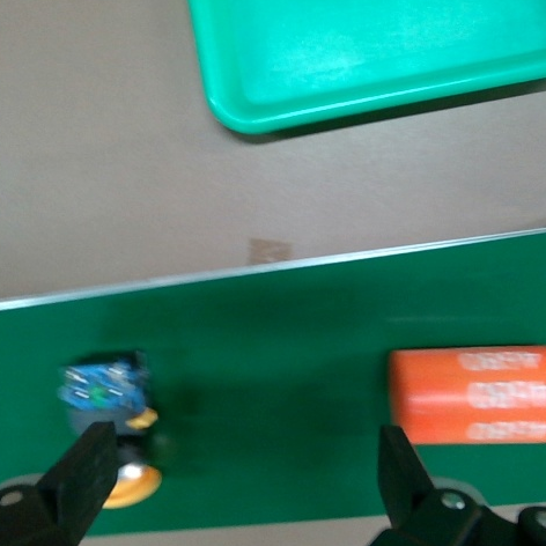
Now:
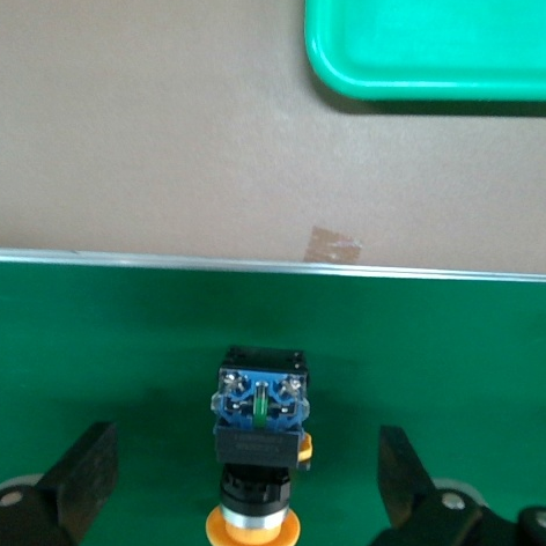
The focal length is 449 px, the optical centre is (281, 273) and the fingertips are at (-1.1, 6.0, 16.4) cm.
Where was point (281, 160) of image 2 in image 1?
[212, 191]
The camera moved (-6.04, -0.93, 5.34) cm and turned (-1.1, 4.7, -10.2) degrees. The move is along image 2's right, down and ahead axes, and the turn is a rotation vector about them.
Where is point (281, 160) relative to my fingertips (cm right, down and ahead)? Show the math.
Same point in image 1: (212, 191)
Lens distortion: small
Without the rotation = (212, 191) rotated by (1.1, -4.7, 10.2) degrees = (190, 166)
Disparity in x = 190 − 281 = -91 px
Pixels from centre = 190 − 281 = -91 px
Depth = (focal length × move right − pixels from centre × move ahead) ÷ disparity = (449 × (-6.04) − (-91) × 5.34) ÷ (-91) = (-2711.96 − (-485.94)) ÷ (-91) = -2226.02 ÷ (-91) = 24.5 cm
Right of the camera = (x − centre x) × depth ÷ focal length = (281 − 281) × 24.5 ÷ 449 = 0.0 cm
Down from the camera = (y − centre y) × depth ÷ focal length = (160 − 273) × 24.5 ÷ 449 = -6.2 cm
From the fingertips = (right, down, depth) − fingertips = (0.0, -6.2, 24.5) − (-1.1, 6.0, 16.4) = (1.1, -12.2, 8.1) cm
Between the fingers? no
